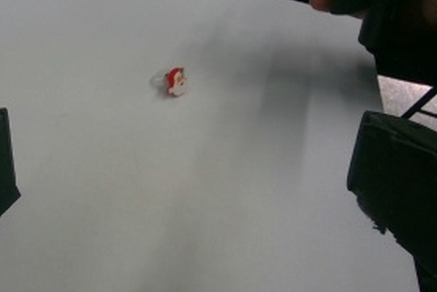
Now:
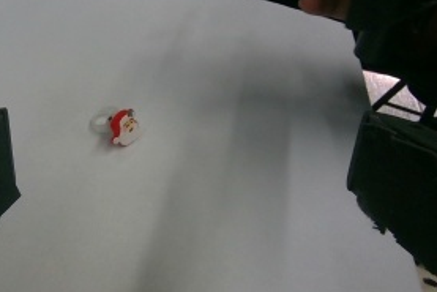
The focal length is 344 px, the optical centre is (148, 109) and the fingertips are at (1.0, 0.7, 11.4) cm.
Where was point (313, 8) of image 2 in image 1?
[322, 6]
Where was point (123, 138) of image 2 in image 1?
[176, 89]
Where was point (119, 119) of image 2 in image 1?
[173, 75]
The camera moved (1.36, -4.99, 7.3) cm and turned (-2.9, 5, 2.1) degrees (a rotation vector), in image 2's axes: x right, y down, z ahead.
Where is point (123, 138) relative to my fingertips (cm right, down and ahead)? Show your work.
Same point in image 1: (176, 89)
Lens distortion: small
Corrected for the turn = (176, 89) rotated by (2.9, -5, -2.1) degrees = (145, 71)
Shift in y = 71 - 138 = -67 px
Pixels from centre = 71 - 109 = -38 px
Depth = (focal length * move down - pixels from centre * move ahead) / shift = (344 * (-4.99) - (-38) * 7.3) / (-67) = (-1716.56 - (-277.4)) / (-67) = -1439.16 / (-67) = 21.5 cm
Right of the camera = (x - centre x) * depth / focal length = (123 - 148) * 21.5 / 344 = -1.6 cm
Down from the camera = (y - centre y) * depth / focal length = (138 - 109) * 21.5 / 344 = 1.8 cm
Offset = (right, down, depth) - fingertips = (-1.6, 1.8, 21.5) - (1.0, 0.7, 11.4) = (-2.6, 1.1, 10.1) cm
Would the fingertips close on that exact spot? no
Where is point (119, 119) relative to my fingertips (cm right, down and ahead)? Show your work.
Same point in image 1: (173, 75)
Lens distortion: small
Corrected for the turn = (173, 75) rotated by (2.9, -5, -2.1) degrees = (141, 57)
Shift in y = 57 - 119 = -62 px
Pixels from centre = 57 - 109 = -52 px
Depth = (focal length * move down - pixels from centre * move ahead) / shift = (344 * (-4.99) - (-52) * 7.3) / (-62) = (-1716.56 - (-379.6)) / (-62) = -1336.96 / (-62) = 21.6 cm
Right of the camera = (x - centre x) * depth / focal length = (119 - 148) * 21.6 / 344 = -1.8 cm
Down from the camera = (y - centre y) * depth / focal length = (119 - 109) * 21.6 / 344 = 0.6 cm
Offset = (right, down, depth) - fingertips = (-1.8, 0.6, 21.6) - (1.0, 0.7, 11.4) = (-2.8, -0.1, 10.2) cm
Would the fingertips close on that exact spot? no
